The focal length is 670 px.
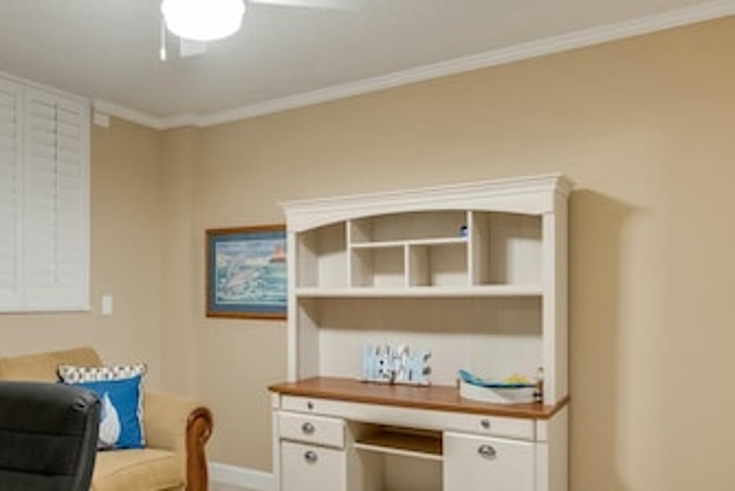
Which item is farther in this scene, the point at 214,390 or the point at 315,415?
the point at 214,390

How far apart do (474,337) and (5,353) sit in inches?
99.8

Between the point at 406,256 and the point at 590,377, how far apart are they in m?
1.02

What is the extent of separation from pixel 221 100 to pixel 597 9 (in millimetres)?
2112

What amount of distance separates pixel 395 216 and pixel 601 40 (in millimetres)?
1254

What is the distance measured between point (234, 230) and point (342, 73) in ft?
3.93

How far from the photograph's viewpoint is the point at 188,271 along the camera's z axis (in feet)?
14.5

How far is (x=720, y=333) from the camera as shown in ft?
10.4

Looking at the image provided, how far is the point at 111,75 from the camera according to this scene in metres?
3.58

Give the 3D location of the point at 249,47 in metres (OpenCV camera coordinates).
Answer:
(-0.60, -0.98, 3.33)

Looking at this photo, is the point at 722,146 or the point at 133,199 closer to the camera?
the point at 722,146

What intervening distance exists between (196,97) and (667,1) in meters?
2.46

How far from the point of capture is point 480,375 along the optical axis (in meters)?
3.53

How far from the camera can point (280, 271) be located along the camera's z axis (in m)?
4.12

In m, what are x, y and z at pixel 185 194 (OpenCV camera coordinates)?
(-1.25, -0.35, 4.46)

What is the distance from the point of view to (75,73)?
11.5 ft

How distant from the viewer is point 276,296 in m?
4.11

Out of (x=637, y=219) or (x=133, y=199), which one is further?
(x=133, y=199)

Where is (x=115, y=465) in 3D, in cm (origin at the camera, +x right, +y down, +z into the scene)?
(-113, 99, 277)

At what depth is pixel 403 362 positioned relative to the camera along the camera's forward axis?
3.64 metres

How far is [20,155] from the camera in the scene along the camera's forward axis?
11.5 feet
